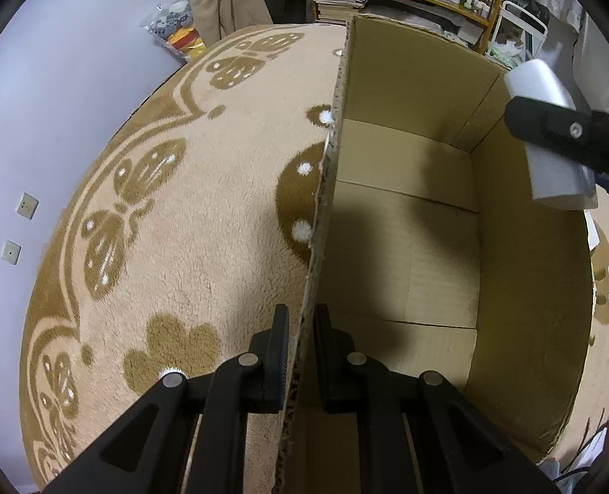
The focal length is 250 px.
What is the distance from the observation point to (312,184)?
0.635 feet

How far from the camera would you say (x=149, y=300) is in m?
0.17

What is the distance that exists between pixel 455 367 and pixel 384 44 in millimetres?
237

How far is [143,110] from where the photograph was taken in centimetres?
26.8

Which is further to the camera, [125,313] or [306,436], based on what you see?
[125,313]

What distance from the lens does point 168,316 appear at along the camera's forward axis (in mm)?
169

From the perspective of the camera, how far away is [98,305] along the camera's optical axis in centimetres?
17.6

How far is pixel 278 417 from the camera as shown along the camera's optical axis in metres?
0.14

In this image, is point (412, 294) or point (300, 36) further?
point (300, 36)

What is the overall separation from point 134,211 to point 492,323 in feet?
1.09

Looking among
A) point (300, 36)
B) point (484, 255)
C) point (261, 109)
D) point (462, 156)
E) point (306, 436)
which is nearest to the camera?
point (306, 436)

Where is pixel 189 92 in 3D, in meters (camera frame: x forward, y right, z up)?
(0.263, -0.157, 0.212)

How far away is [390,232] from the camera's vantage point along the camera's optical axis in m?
0.17

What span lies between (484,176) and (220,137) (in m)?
0.25

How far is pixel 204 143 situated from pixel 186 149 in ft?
0.07

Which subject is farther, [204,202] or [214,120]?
[214,120]

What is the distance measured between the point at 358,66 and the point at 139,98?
1091mm

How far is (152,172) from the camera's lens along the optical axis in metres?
0.22

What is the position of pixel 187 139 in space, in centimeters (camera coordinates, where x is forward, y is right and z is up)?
(22.6, -12.6, 11.6)

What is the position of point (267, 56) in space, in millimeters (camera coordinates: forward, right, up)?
(274, -52, 274)

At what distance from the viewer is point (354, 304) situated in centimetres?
16.1

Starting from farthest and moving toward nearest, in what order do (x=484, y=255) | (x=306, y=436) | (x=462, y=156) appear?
(x=462, y=156) → (x=484, y=255) → (x=306, y=436)

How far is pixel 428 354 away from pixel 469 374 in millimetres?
47
